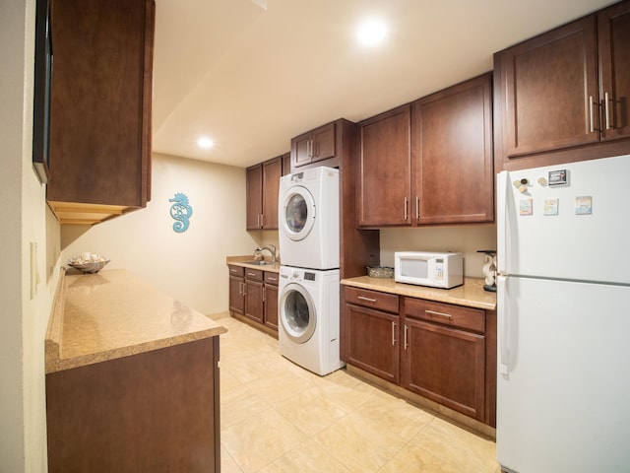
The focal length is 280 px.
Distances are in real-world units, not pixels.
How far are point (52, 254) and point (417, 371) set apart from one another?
2582mm

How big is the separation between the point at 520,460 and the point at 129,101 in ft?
8.11

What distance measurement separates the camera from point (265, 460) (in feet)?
5.21

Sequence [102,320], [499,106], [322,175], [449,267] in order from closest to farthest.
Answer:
[102,320] < [499,106] < [449,267] < [322,175]

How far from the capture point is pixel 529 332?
140 cm

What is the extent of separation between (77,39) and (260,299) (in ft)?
10.1

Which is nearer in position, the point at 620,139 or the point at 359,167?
the point at 620,139

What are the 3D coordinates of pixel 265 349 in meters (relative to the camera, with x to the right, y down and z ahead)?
(-0.56, 1.27, 3.14)

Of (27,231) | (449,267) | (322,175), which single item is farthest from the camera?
(322,175)

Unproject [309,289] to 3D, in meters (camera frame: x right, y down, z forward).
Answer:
(-0.05, 0.48, 2.56)

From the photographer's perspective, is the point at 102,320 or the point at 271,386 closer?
the point at 102,320

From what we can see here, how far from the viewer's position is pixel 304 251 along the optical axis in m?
2.65

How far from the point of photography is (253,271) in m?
3.83

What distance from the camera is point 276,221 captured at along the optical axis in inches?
155

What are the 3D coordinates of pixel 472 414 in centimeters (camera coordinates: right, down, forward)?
(100, 113, 176)

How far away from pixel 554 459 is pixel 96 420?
198cm

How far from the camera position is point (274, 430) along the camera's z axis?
6.02 feet

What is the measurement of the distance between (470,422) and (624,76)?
2.10 meters

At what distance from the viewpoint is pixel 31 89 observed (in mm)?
573

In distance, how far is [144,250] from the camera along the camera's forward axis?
364 centimetres

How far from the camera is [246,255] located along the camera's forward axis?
461cm

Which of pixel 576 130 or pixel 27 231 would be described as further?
pixel 576 130

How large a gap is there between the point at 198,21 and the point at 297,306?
239cm
